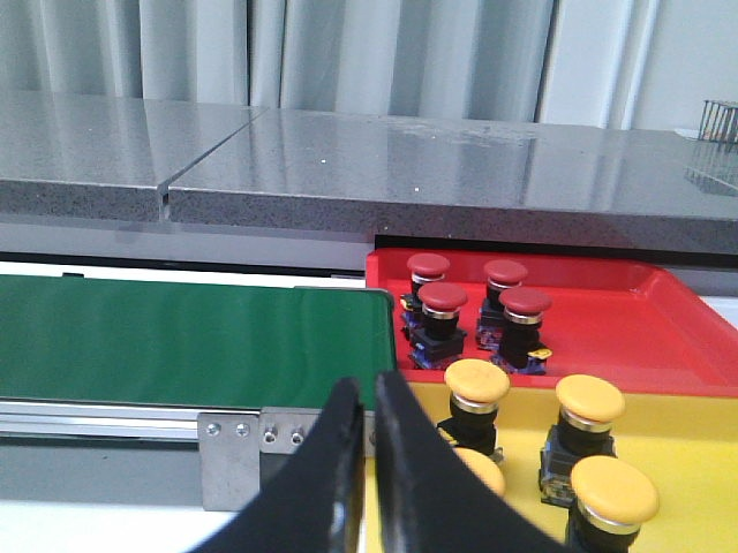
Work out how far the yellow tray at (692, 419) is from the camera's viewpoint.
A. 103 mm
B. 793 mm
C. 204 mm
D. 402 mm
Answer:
D. 402 mm
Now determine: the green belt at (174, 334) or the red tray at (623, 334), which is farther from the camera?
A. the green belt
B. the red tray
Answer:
B. the red tray
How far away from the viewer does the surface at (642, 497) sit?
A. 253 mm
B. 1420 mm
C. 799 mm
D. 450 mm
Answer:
A. 253 mm
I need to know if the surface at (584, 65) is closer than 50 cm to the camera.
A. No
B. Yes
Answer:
A. No
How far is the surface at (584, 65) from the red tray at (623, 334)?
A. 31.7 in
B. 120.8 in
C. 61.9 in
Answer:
A. 31.7 in
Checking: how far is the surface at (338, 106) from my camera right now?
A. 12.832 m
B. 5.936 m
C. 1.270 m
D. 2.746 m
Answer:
C. 1.270 m
